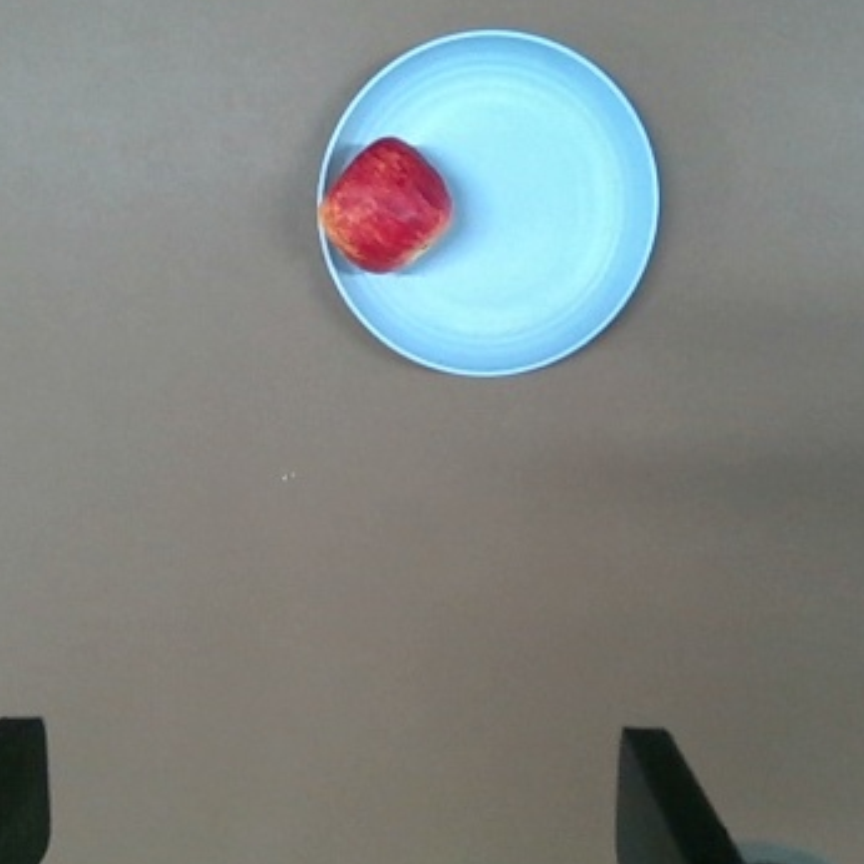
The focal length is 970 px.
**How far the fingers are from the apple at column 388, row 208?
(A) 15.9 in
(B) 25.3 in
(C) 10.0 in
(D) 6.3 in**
A

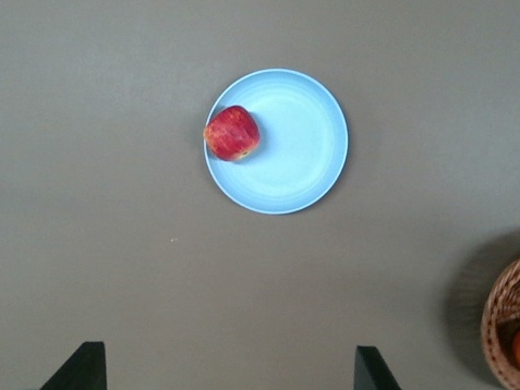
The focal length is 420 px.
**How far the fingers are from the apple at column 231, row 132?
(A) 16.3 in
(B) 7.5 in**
A

